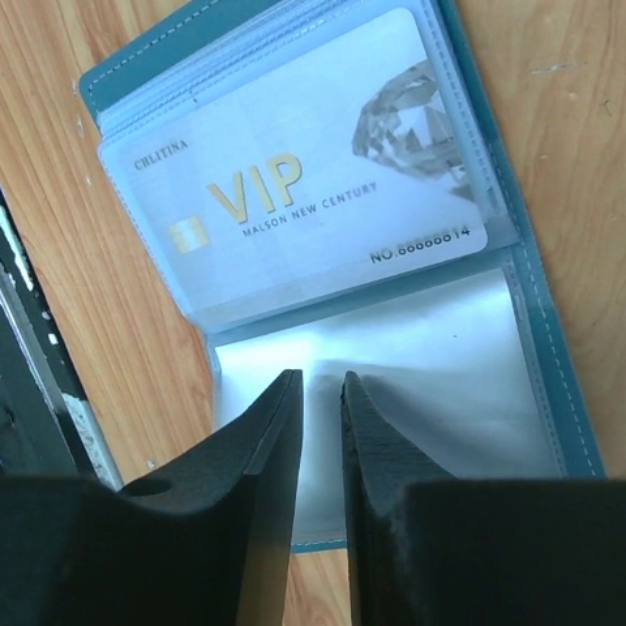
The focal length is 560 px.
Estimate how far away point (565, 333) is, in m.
0.143
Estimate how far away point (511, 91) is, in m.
0.126
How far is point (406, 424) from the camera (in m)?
0.148
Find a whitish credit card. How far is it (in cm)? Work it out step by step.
Pixel: (298, 189)
Edges: (253, 79), (351, 287)
Span in the image = sqrt((351 - 253)**2 + (287 - 79)**2) = 230 px
Real span ~ 5.4 cm
Depth = focal length * real span / span in the image = 560 * 5.4 / 230 = 13.1 cm
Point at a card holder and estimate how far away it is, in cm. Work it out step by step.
Pixel: (440, 325)
Edges: (183, 312), (521, 195)
Span in the image = sqrt((521 - 183)**2 + (312 - 195)**2) = 358 px
Real span ~ 9.7 cm
Depth = focal length * real span / span in the image = 560 * 9.7 / 358 = 15.2 cm
